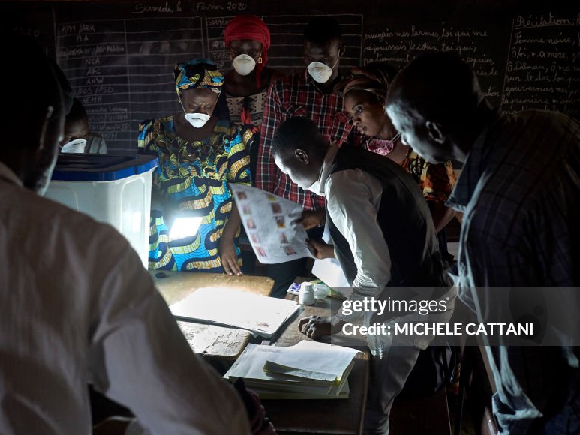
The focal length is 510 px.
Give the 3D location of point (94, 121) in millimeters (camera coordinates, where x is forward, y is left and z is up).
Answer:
(4275, 1682, 831)

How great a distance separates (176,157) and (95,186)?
1.05m

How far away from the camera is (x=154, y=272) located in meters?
2.29

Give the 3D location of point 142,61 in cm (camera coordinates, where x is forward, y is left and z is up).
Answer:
(412, 121, 129)

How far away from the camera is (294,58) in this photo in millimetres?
3937

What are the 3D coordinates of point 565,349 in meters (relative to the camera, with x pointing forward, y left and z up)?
(1.18, -0.62, -0.30)

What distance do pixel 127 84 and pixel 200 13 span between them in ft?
2.76

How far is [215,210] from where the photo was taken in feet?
8.20

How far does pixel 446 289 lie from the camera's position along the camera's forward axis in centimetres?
200

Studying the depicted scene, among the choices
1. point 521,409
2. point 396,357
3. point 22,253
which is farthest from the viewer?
point 396,357

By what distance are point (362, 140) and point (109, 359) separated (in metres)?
2.37

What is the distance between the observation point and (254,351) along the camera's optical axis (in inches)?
58.2

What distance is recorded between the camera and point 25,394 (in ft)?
1.93

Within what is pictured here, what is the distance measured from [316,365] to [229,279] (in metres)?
0.90

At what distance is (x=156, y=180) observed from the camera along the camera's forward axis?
2.45m

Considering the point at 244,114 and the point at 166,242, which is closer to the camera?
the point at 166,242

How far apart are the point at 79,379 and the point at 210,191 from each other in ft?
6.17

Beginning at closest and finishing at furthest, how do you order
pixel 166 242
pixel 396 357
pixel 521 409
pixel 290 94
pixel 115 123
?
pixel 521 409
pixel 396 357
pixel 166 242
pixel 290 94
pixel 115 123

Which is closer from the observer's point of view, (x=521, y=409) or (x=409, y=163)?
(x=521, y=409)

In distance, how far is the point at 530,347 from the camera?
1.17 m

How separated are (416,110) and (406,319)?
943 millimetres

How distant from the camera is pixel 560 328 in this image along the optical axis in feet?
3.84

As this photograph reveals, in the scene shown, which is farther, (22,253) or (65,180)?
(65,180)
